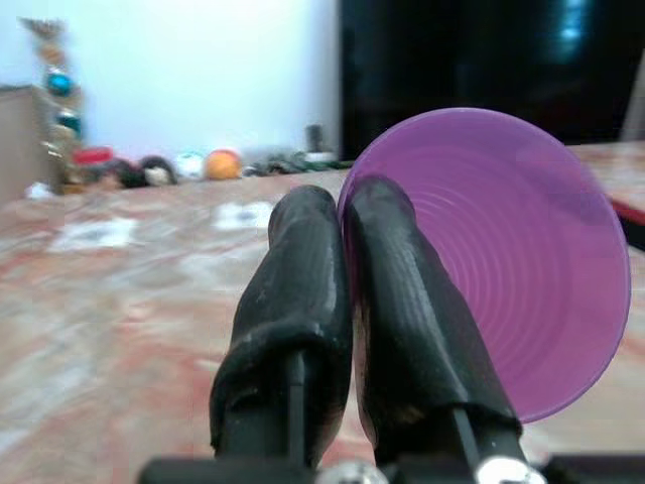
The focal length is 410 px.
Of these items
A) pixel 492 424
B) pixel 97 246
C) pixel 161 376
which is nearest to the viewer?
pixel 492 424

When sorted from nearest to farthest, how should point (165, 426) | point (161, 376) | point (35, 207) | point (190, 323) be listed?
point (165, 426) → point (161, 376) → point (190, 323) → point (35, 207)

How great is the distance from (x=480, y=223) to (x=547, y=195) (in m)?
0.020

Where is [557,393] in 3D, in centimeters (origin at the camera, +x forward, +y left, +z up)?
(9.5, -5.5, -3.6)

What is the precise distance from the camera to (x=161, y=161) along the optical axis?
1.273 m

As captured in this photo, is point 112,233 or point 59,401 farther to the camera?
point 112,233

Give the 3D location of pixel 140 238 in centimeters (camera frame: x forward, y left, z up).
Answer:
(57.0, 25.4, 0.1)

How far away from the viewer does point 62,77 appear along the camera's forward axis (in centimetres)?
113.3

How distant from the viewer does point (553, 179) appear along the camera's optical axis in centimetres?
11.0

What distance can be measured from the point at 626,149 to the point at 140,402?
1072 millimetres

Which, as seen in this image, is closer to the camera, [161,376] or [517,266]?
[517,266]

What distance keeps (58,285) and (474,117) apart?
19.45 inches

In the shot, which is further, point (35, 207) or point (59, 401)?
point (35, 207)

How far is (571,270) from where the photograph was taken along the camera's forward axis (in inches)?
4.29

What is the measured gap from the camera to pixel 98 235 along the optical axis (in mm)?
587

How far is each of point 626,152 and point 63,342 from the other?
108.3 cm

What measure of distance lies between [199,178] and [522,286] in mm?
1237

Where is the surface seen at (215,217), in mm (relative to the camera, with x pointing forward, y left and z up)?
(634, 166, 34)

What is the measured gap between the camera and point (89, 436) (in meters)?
0.274

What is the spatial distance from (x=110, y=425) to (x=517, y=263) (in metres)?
0.288

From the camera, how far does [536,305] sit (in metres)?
0.114

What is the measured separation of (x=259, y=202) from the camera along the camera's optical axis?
70.0cm

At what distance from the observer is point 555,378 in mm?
98
